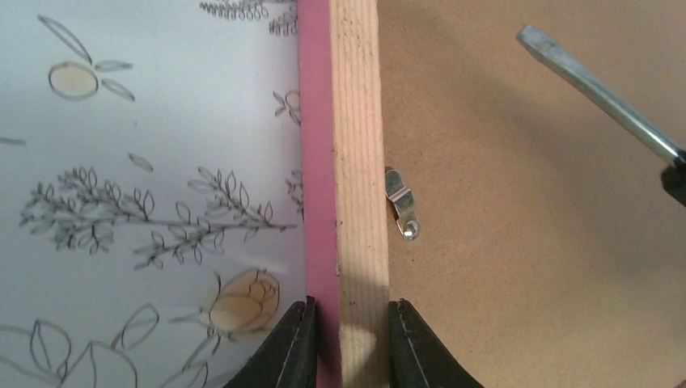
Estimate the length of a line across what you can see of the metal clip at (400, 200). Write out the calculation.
Real size ≈ 2.4 cm
Opposite edges: (389, 169), (415, 238)
Apparent size = √((415 - 389)² + (238 - 169)²) = 74 px
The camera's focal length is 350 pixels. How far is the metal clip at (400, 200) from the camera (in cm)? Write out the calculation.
Distance from the camera = focal length · real size / apparent size = 350 · 2.4 / 74 = 11.4 cm
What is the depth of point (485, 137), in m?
0.130
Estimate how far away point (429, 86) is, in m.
0.119
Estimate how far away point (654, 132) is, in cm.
7.9
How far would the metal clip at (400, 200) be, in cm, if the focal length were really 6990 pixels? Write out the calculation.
Distance from the camera = focal length · real size / apparent size = 6990 · 2.4 / 74 = 226.7 cm
